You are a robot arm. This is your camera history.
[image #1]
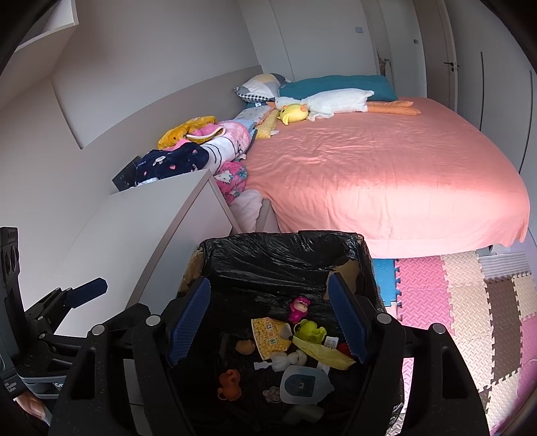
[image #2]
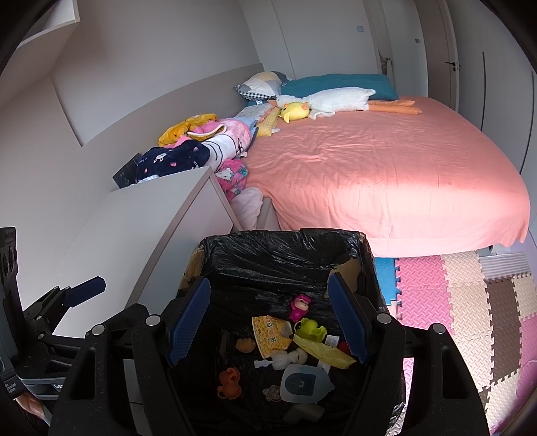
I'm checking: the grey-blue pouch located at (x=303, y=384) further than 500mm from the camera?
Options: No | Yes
No
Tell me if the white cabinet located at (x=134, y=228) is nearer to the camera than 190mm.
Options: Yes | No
No
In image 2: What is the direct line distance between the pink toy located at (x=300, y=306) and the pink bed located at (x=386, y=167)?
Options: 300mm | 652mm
652mm
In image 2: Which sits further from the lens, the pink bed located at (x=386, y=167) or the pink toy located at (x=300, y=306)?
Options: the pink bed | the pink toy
the pink bed
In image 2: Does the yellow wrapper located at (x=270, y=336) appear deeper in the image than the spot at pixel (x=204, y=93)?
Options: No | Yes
No
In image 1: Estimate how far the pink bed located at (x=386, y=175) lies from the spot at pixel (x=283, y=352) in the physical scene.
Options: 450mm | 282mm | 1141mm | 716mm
716mm
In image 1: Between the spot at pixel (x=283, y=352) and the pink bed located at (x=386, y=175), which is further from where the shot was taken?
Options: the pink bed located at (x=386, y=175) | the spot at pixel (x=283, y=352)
the pink bed located at (x=386, y=175)
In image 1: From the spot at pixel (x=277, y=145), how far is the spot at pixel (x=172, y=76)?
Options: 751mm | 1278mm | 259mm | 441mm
751mm
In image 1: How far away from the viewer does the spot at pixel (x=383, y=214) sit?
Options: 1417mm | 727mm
727mm
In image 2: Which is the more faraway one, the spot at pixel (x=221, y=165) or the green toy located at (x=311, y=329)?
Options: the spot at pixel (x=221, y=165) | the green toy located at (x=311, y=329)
the spot at pixel (x=221, y=165)
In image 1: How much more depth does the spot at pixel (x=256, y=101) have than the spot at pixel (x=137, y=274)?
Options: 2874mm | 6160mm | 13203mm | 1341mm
1341mm
